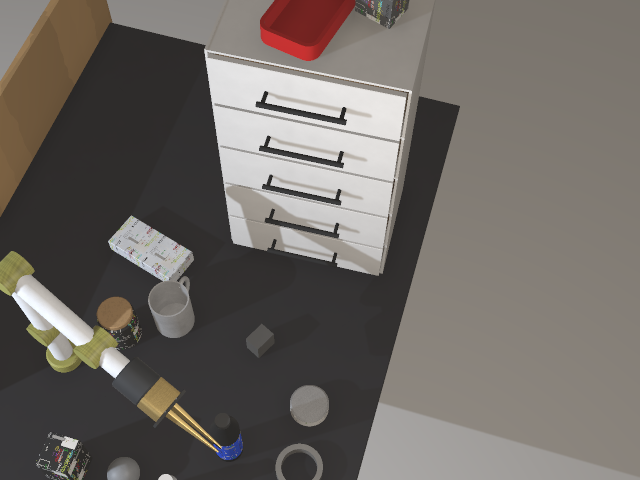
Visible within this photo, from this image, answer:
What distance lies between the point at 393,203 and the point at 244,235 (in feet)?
1.379

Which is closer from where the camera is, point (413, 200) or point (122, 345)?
point (122, 345)

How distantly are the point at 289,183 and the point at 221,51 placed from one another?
373 millimetres

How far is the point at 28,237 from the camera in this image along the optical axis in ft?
7.008

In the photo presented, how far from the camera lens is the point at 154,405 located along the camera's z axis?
5.463ft

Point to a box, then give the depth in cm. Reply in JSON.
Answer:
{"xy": [151, 250], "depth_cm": 207.7}

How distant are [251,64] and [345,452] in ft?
2.790

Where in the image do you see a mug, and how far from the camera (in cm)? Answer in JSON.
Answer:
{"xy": [171, 303], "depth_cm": 204.7}

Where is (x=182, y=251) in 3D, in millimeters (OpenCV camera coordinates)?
(-324, 27, 2077)

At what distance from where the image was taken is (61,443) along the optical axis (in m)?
1.759

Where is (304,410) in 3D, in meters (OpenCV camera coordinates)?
(-0.033, 0.366, 1.892)

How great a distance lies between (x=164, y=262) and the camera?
6.764 feet

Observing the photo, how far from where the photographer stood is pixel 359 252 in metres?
2.015

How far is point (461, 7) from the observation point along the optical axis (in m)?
3.763

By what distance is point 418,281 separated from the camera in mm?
3103

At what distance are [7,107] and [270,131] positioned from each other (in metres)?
0.740

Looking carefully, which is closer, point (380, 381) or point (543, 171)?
point (380, 381)

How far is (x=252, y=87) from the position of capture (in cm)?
159.5

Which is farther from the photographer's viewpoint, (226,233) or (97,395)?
(226,233)
